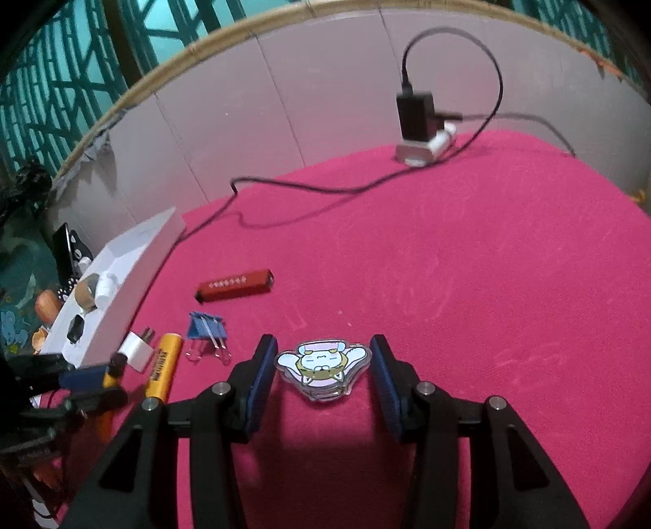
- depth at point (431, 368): 12.3 cm
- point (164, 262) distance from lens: 31.5 cm
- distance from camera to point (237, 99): 30.7 cm
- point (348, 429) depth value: 11.4 cm
